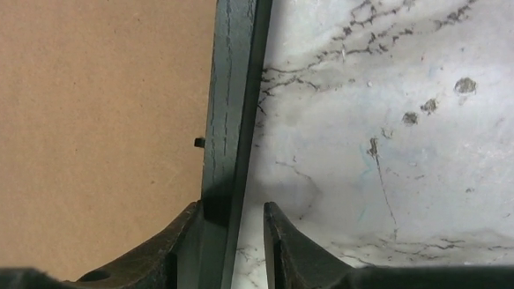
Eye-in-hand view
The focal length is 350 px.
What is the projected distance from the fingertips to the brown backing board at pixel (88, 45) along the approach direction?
0.056 meters
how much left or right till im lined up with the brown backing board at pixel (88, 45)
0.064 meters to the left
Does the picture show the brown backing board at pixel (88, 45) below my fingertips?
no
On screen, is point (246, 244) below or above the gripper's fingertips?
below
